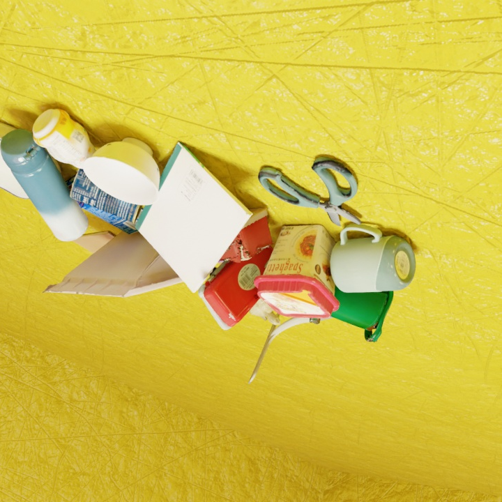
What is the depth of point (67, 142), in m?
0.910
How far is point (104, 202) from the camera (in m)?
1.139
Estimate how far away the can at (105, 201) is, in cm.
102.7
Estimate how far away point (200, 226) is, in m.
0.960
